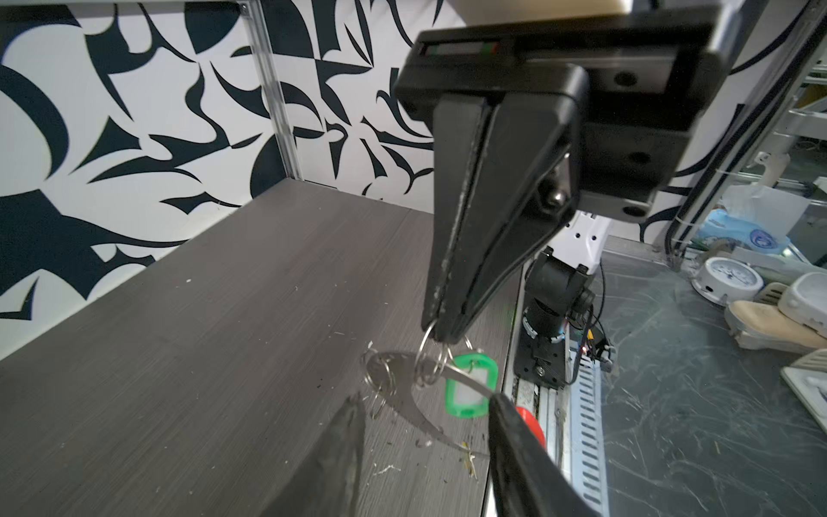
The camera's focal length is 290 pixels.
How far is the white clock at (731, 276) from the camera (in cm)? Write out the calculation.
True size ≈ 9.2 cm
Opposite edges: (714, 302), (741, 262)
Size in pixels = √((741 − 714)² + (302 − 262)²) = 48 px
Depth = focal length × true size / size in pixels = 290 × 9.2 / 48 = 55.6 cm
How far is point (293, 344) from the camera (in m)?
0.46
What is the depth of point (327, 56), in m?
0.69
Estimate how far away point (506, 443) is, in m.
0.07
